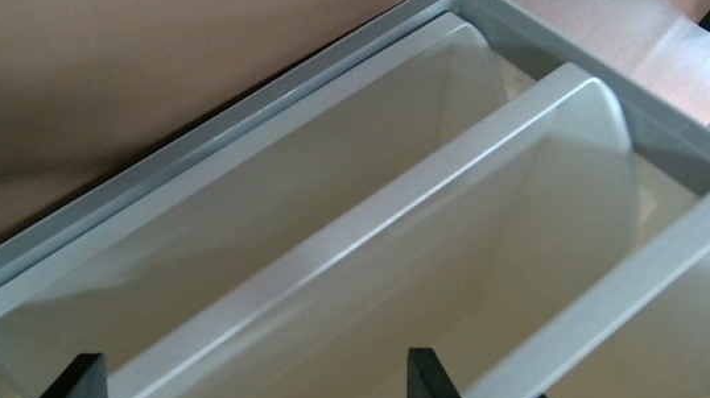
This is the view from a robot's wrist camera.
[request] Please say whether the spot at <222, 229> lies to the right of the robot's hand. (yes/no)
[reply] No.
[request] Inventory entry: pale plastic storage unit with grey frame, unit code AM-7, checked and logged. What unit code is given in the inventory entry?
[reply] The unit code is AM-7.
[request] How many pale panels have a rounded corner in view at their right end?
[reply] Two pale panels have a rounded corner in view.
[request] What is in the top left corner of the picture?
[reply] A plain brown surface
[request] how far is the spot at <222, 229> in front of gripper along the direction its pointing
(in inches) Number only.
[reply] 3.0
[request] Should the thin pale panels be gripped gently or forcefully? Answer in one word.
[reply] Gently
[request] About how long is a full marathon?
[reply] About 42 kilometres
